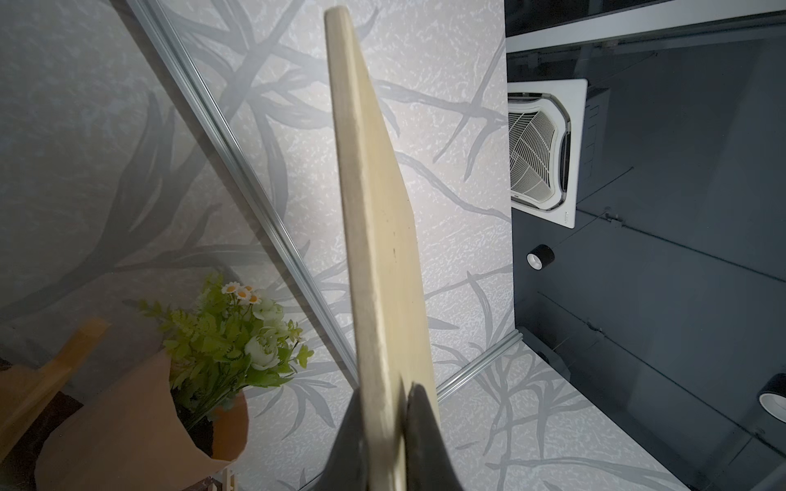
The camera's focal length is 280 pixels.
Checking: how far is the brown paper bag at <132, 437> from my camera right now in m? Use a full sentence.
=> The brown paper bag at <132, 437> lies at roughly 0.342 metres from the camera.
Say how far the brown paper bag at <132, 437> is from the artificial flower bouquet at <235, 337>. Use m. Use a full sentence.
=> Taking depth into account, the brown paper bag at <132, 437> and the artificial flower bouquet at <235, 337> are 0.156 metres apart.
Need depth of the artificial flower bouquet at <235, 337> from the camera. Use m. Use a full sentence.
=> The distance between the lens and the artificial flower bouquet at <235, 337> is 0.376 metres.
